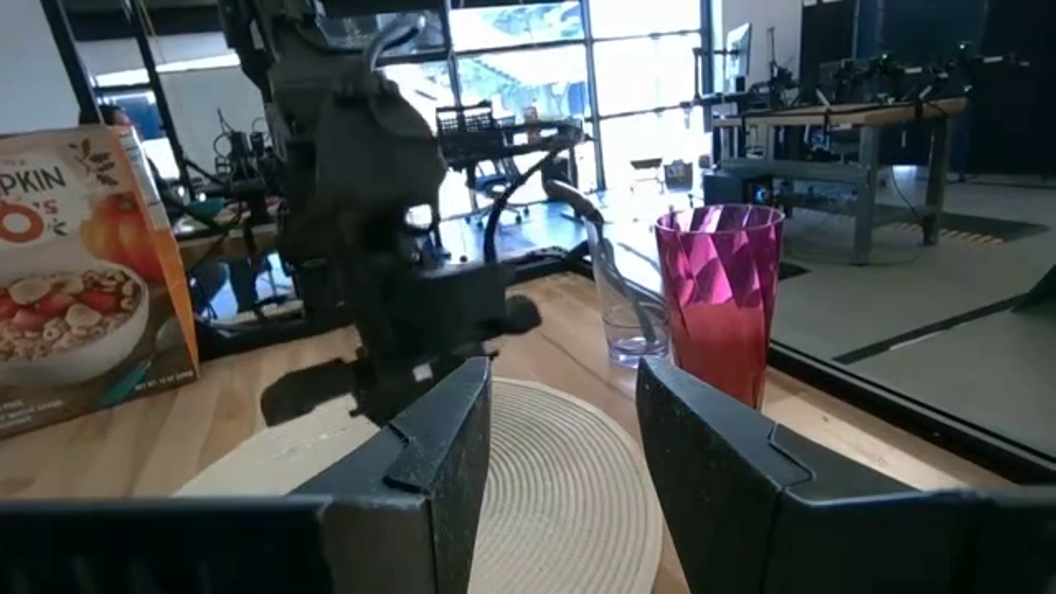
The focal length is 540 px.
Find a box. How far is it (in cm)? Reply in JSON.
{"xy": [96, 319], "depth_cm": 56.8}
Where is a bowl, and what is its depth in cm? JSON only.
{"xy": [89, 360], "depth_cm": 57.3}
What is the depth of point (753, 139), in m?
3.742
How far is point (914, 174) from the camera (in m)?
3.297
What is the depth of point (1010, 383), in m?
1.809
